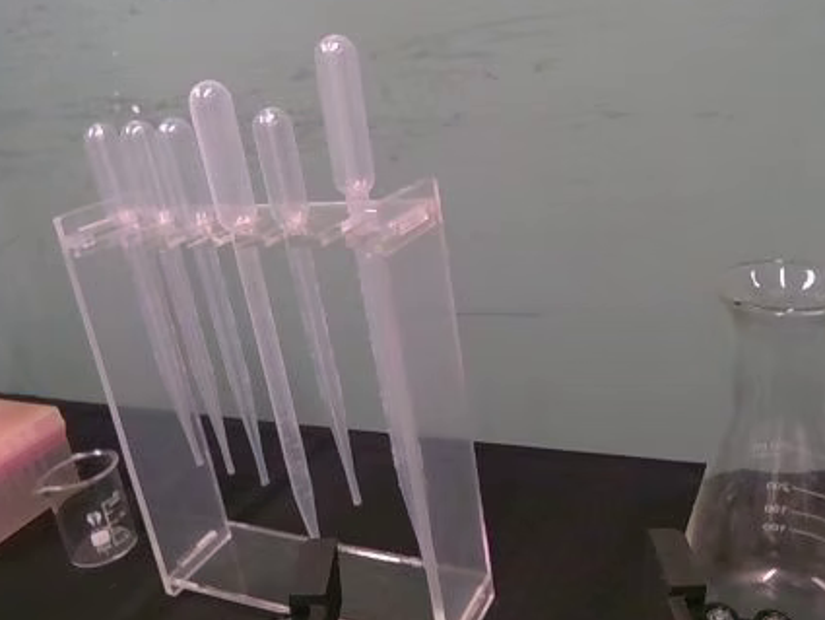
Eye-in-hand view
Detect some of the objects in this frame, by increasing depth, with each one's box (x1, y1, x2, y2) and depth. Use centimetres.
- plastic transfer pipette: [314, 35, 429, 542], 24.8 cm
- plastic transfer pipette: [252, 107, 361, 505], 25.3 cm
- plastic transfer pipette: [190, 82, 318, 538], 25.8 cm
- plastic transfer pipette: [155, 119, 270, 486], 28.2 cm
- plastic transfer pipette: [120, 121, 235, 474], 29.6 cm
- plastic transfer pipette: [83, 124, 206, 466], 30.0 cm
- small glass beaker: [35, 449, 138, 568], 38.6 cm

